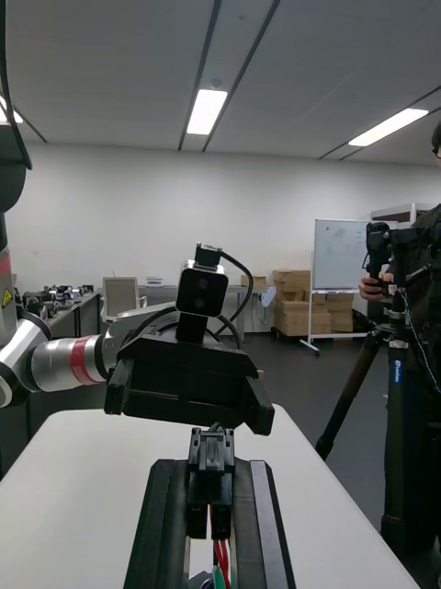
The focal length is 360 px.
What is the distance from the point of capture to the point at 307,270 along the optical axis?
5.434 metres

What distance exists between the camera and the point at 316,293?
4847 millimetres

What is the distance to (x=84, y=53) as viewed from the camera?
288.6cm

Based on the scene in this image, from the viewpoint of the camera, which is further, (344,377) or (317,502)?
(344,377)

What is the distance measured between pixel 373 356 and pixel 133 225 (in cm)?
444.4

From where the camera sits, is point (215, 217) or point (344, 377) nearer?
point (344, 377)

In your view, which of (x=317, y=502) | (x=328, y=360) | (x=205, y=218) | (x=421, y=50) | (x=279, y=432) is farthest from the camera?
(x=205, y=218)

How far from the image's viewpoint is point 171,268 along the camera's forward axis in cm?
516.5

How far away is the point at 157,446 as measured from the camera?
0.917 m

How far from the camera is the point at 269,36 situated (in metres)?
2.689

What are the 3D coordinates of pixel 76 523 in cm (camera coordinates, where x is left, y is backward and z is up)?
(25.1, -64.6, -41.2)

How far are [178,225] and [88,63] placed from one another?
94.63 inches

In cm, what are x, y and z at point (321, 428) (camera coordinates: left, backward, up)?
(-77.8, -265.1, -97.9)

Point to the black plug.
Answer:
(209, 502)

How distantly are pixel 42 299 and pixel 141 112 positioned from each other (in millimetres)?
2288

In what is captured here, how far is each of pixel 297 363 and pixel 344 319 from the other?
1410 millimetres

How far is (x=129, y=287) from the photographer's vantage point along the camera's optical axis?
428.3 cm

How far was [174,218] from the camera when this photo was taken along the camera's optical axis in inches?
202.26
